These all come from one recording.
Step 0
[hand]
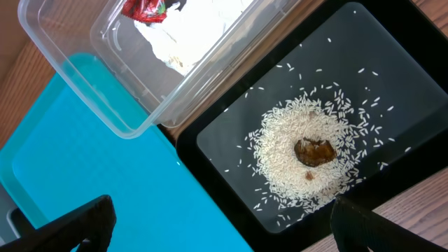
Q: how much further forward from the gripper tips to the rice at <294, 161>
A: 6.2 inches.
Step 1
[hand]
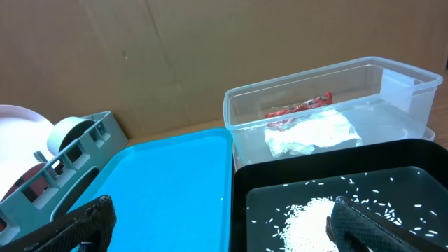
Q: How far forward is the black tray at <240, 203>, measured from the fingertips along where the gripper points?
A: 7.2 inches.
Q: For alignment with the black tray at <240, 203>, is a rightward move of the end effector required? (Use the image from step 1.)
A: Yes.
